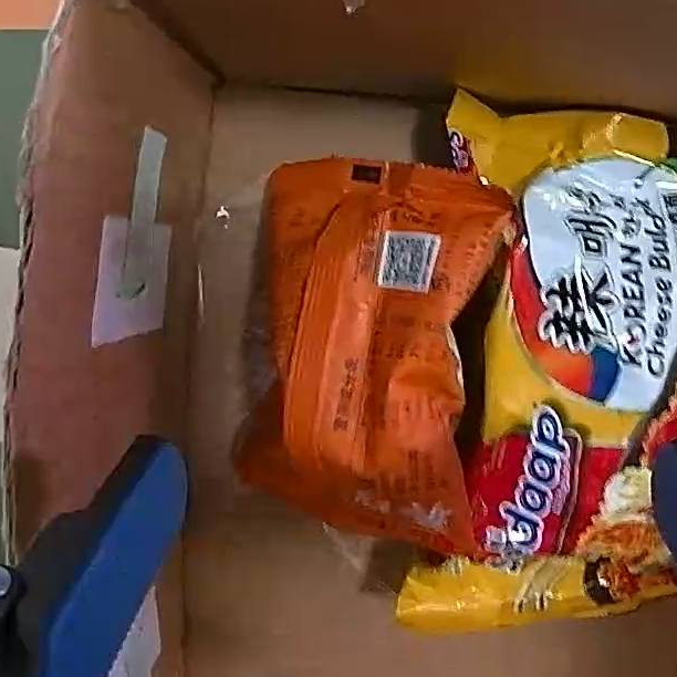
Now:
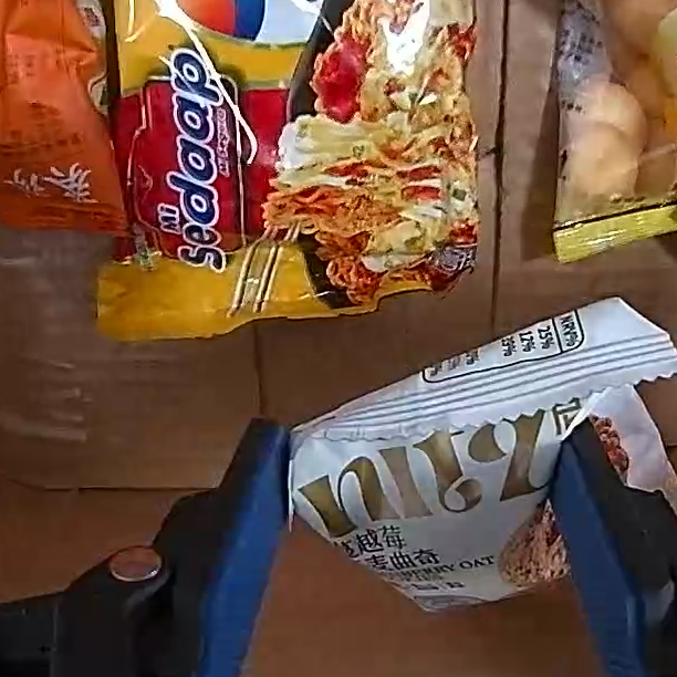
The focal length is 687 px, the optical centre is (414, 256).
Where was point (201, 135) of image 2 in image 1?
[545, 481]
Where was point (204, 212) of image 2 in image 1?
[527, 539]
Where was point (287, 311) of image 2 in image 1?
[563, 607]
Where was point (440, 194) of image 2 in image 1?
out of view
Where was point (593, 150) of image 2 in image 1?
out of view
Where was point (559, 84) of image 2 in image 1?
out of view
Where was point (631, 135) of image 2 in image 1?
out of view
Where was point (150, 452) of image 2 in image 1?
out of view
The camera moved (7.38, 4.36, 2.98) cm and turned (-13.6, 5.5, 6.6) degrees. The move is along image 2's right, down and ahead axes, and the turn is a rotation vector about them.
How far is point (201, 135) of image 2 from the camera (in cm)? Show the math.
Match in image 1: (545, 481)
Lens distortion: too large to triangulate
Estimated depth ≈ 15.8 cm
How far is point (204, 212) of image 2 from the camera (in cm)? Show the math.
Match in image 1: (527, 539)
Lens distortion: too large to triangulate
Estimated depth ≈ 16.6 cm
